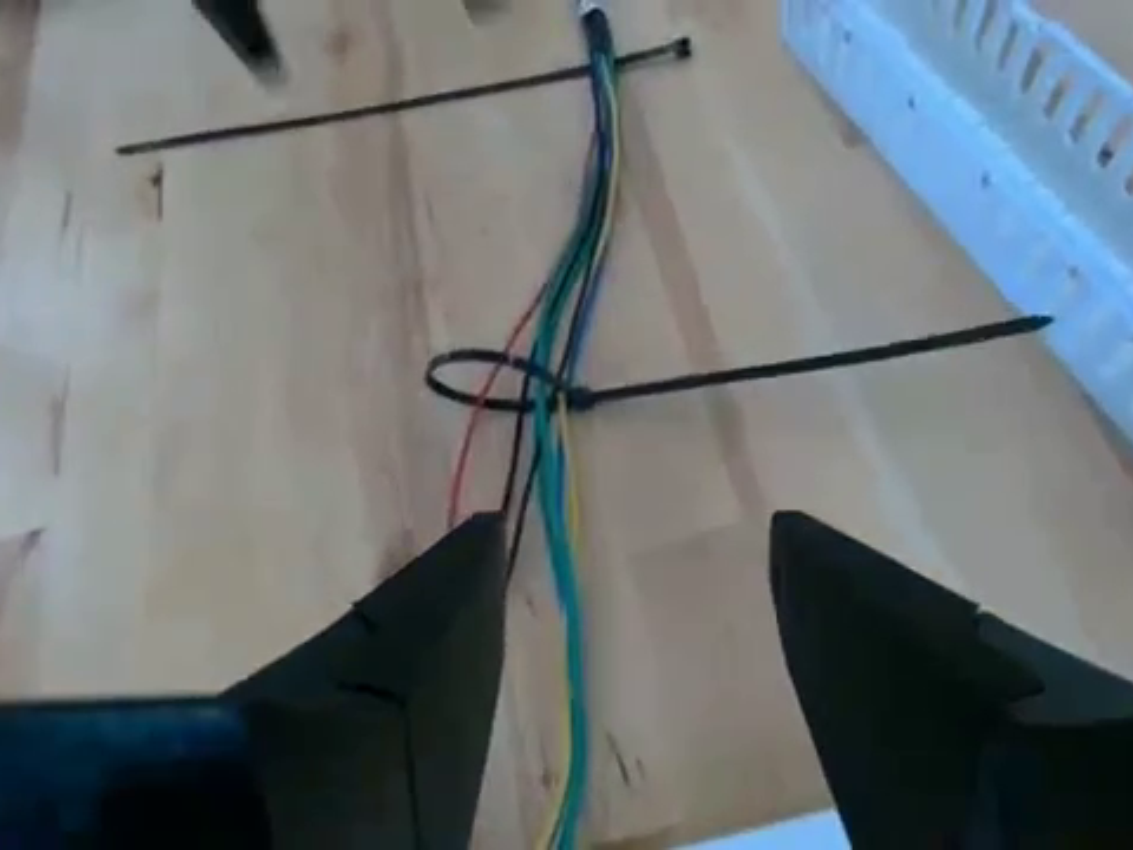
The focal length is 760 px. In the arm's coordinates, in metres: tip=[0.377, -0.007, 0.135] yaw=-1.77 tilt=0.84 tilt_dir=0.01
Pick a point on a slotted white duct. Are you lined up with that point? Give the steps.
Slotted white duct: pixel (1084, 237)
Going straight down, the gripper lands at: (725, 677)
Gap right in the picture ≈ 0.119 m
Gap up in the picture ≈ 0.118 m
Picture right, in the arm's axes = (cos(yaw), sin(yaw)) = (cos(-1.77), sin(-1.77)) = (-0.198, -0.980)
Picture up, in the arm's axes = (-sin(yaw), cos(yaw)) = (0.980, -0.198)
Move = gap right × picture right + gap up × picture up = 0.119 × (-0.198, -0.980) + 0.118 × (0.980, -0.198) = (0.092, -0.140) m
Goal = tip + move = (0.377, -0.007) + (0.092, -0.140) = (0.469, -0.147) m
Length of the move = √(0.092² + (-0.140)²) = 0.168 m
Lined up (within 0.02 m)? 0.168 ≥ 0.02, so no
